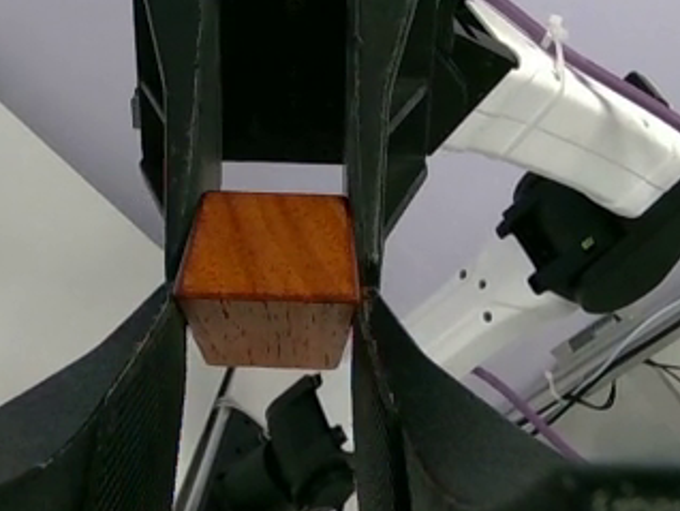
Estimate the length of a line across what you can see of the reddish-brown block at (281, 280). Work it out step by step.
Physical span ≈ 3.0 cm
Edges: (181, 278), (358, 283)
Span in pixels = √((358 - 181)² + (283 - 278)²) = 177 px
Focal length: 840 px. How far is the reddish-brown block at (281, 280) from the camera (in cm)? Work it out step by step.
Distance from the camera = focal length × physical span / span in pixels = 840 × 3.0 / 177 = 14.2 cm
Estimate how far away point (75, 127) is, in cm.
88.7
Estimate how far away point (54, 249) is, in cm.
77.9
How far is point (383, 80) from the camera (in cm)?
17.6
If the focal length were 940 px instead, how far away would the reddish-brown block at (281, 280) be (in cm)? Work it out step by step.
Distance from the camera = focal length × physical span / span in pixels = 940 × 3.0 / 177 = 15.9 cm
